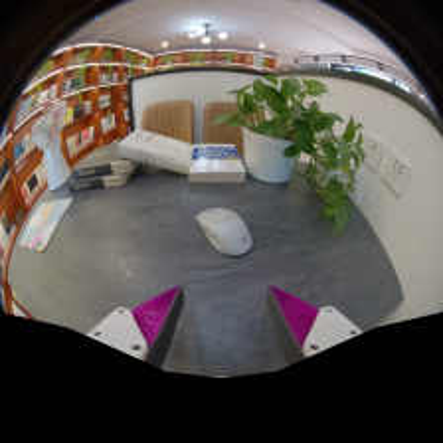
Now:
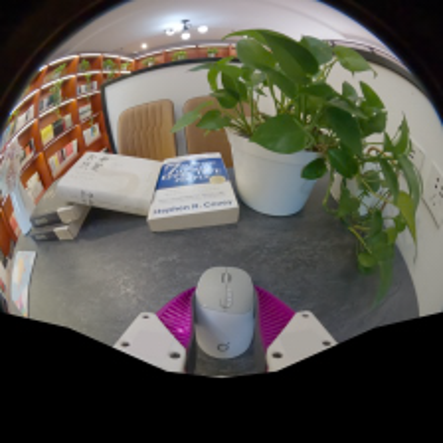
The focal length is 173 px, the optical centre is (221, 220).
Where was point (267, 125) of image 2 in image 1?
[264, 124]
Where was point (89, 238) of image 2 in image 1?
[137, 185]
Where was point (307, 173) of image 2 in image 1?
[286, 153]
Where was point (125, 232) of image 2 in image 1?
[168, 182]
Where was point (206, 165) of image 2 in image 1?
[225, 150]
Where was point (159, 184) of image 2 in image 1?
[194, 157]
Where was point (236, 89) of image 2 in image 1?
[250, 105]
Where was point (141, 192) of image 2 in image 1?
[183, 159]
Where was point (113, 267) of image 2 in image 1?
[161, 199]
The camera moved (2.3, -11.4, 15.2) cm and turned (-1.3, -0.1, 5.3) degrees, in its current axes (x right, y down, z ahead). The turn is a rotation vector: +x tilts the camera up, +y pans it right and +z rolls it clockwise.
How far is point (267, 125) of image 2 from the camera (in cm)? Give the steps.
In image 1: (264, 124)
Lens distortion: too large to triangulate
Depth ≈ 12.1 cm
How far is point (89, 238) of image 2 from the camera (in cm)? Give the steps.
In image 1: (137, 185)
Lens distortion: too large to triangulate
Depth ≈ 25.2 cm
